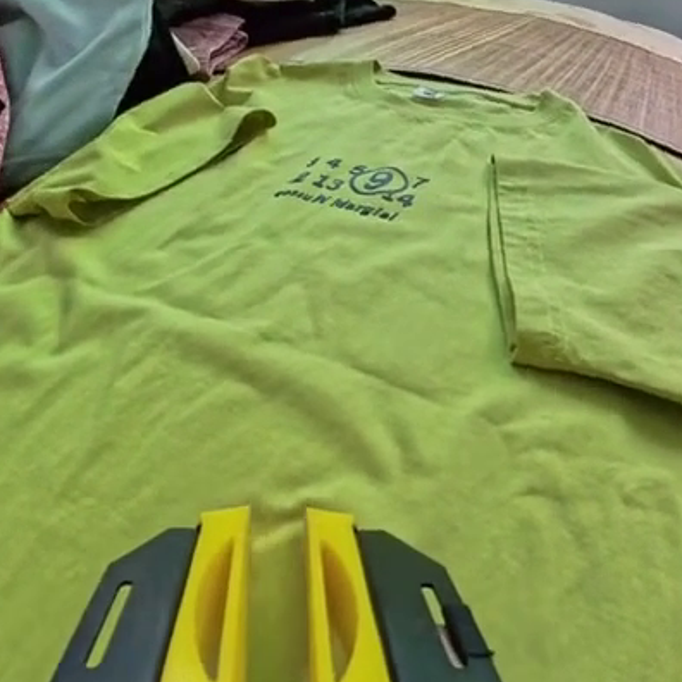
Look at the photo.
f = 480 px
### What's the depth of the surface at column 33, row 529 in this frame?
Options: 199 mm | 138 mm | 287 mm
199 mm

### What's the depth of the surface at column 534, row 641 in this frame?
Options: 264 mm | 90 mm | 154 mm | 454 mm
154 mm

### What's the depth of the surface at column 21, row 402 in this frame?
Options: 125 mm | 268 mm | 573 mm
268 mm

### What's the depth of the surface at column 334, row 391 in this frame?
Options: 247 mm | 167 mm | 113 mm | 76 mm
247 mm

### What's the depth of the surface at column 269, row 274 in this frame?
Options: 712 mm | 1057 mm | 323 mm | 480 mm
323 mm

### What's the depth of the surface at column 85, row 534 in this frame?
Options: 195 mm | 406 mm | 282 mm
195 mm

